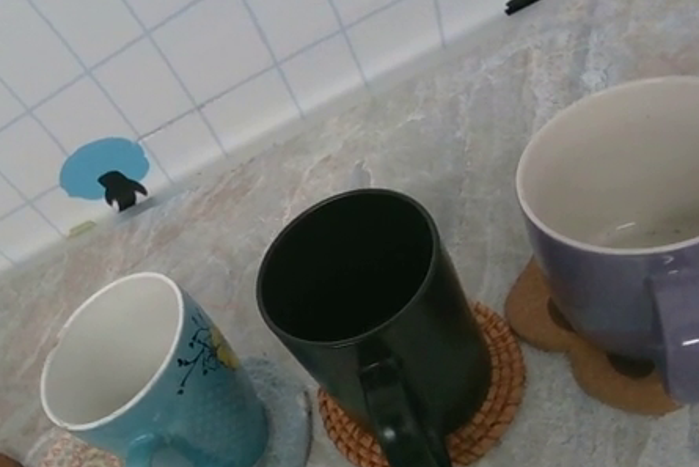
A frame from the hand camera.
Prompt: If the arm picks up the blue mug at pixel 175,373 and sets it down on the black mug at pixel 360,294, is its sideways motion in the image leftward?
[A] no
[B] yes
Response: [A] no

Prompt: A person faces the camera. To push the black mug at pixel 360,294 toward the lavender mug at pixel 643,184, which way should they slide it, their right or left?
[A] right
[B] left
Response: [B] left

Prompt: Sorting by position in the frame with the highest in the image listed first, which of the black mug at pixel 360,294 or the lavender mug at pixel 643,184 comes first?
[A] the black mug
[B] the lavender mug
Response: [B] the lavender mug

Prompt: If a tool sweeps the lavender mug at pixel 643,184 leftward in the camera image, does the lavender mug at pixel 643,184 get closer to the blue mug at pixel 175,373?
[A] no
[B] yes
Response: [B] yes

